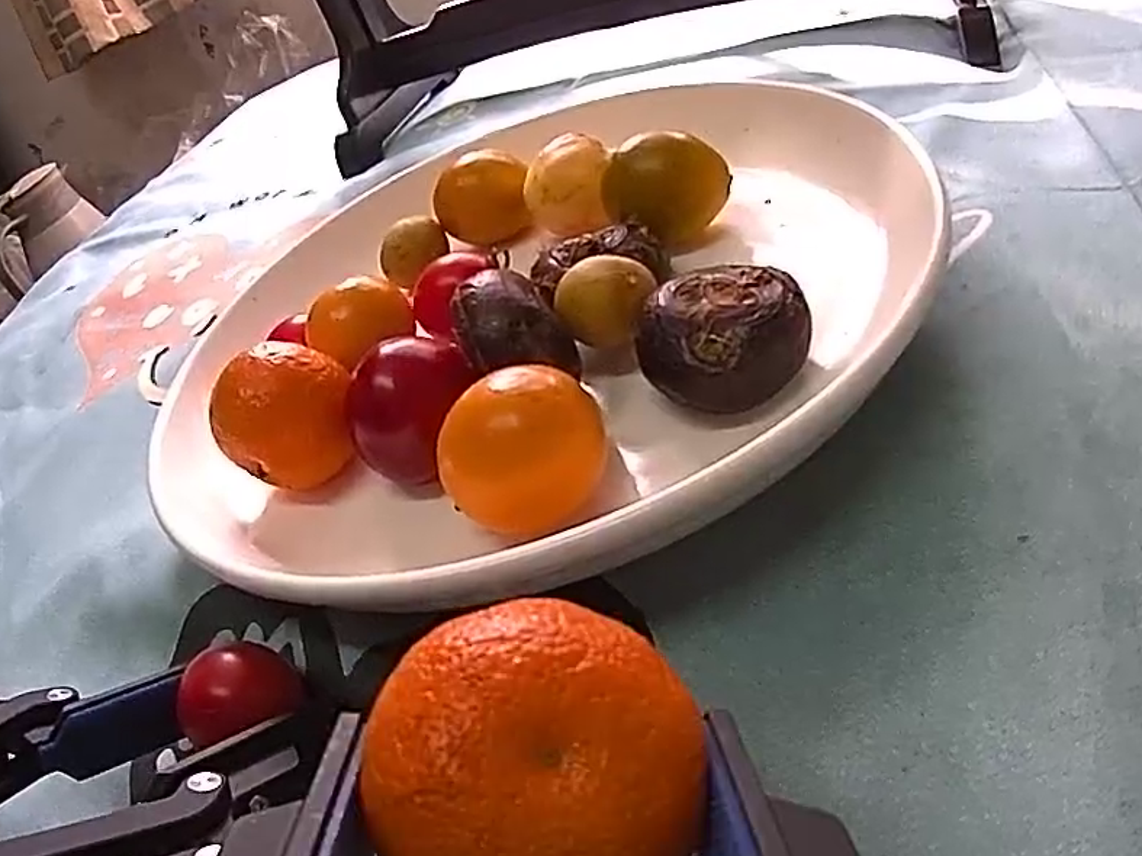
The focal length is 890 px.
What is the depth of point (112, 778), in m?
0.217
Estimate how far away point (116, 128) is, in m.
1.298
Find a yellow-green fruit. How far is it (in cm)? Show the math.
Pixel: (669, 183)
Edges: (613, 155), (720, 211)
Apparent size = sqrt((720 - 613)**2 + (211 - 155)**2) = 121 px
Real size ~ 3.9 cm
Distance from the camera = focal length * real size / apparent size = 890 * 3.9 / 121 = 28.7 cm
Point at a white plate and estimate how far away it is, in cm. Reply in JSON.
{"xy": [839, 196], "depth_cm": 26.5}
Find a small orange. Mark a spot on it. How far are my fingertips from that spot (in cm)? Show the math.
Where the fingertips would meet: pixel (550, 756), depth ~ 12.9 cm
Small orange: pixel (533, 746), depth ~ 9.9 cm
Forward = object depth - fingertip depth = 9.9 - 12.9 = -3.0 cm
Right of the fingertips ~ -0.2 cm
Down from the fingertips ~ -1.0 cm
Total distance = sqrt(forward**2 + right**2 + down**2) = sqrt((-3.0)**2 + (-0.2)**2 + (-1.0)**2) = 3.2 cm
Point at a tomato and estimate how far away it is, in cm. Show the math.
Pixel: (411, 379)
Edges: (379, 471), (427, 338)
Apparent size = sqrt((427 - 379)**2 + (471 - 338)**2) = 141 px
Real size ~ 3.7 cm
Distance from the camera = focal length * real size / apparent size = 890 * 3.7 / 141 = 23.4 cm
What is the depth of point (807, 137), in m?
0.281
